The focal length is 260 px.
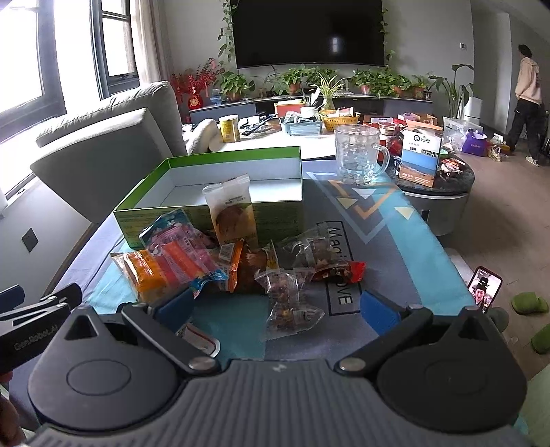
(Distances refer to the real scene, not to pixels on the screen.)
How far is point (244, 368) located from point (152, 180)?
448 millimetres

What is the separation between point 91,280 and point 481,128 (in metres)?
3.251

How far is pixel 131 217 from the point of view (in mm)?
319

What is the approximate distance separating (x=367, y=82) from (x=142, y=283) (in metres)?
2.736

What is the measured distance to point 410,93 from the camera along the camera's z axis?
2.222 metres

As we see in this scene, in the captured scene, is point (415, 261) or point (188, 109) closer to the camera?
point (415, 261)

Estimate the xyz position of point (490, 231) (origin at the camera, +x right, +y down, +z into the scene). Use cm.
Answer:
(121.2, 1.7, 107.8)

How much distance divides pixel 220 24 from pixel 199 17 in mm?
248

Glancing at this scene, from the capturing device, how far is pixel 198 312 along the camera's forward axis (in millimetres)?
254

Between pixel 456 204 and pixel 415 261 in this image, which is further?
pixel 456 204

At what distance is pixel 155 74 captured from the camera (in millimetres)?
1897

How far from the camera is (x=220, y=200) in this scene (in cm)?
26.0

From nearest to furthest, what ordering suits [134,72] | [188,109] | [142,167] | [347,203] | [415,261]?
[415,261] → [347,203] → [142,167] → [134,72] → [188,109]

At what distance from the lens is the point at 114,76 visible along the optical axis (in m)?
1.526

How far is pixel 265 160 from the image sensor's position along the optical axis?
47.0 centimetres

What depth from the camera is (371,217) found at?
0.370 metres

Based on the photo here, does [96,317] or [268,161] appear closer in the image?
[96,317]

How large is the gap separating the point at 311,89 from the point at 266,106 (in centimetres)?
49.9

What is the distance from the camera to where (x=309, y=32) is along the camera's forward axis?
1997 millimetres

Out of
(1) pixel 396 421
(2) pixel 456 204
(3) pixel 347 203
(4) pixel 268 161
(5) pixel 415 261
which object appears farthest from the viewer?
(2) pixel 456 204

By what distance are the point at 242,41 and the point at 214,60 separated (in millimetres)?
347

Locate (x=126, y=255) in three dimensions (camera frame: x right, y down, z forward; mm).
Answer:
(-165, 30, 245)

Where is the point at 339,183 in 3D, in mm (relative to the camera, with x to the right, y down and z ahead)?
(115, -84, 463)
